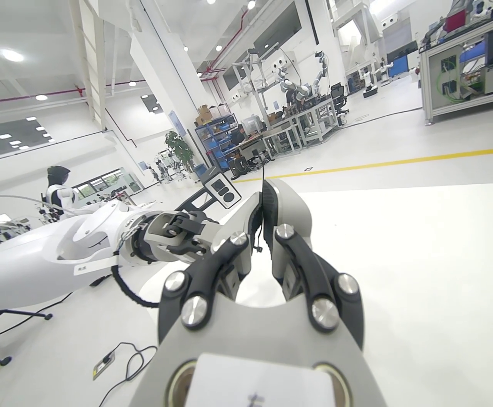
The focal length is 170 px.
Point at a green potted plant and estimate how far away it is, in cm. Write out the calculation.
Position in the image: (177, 144)
Opposite edges: (167, 132), (193, 165)
Apparent span = √((193 − 167)² + (165 − 132)²) = 42 px
Real span ≈ 133.5 cm
Depth = focal length × real span / apparent span = 170 × 133.5 / 42 = 540.4 cm
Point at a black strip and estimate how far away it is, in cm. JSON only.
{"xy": [309, 9], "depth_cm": 534.0}
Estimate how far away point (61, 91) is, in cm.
566.6
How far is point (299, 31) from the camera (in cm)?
570.6
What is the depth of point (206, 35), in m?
6.078
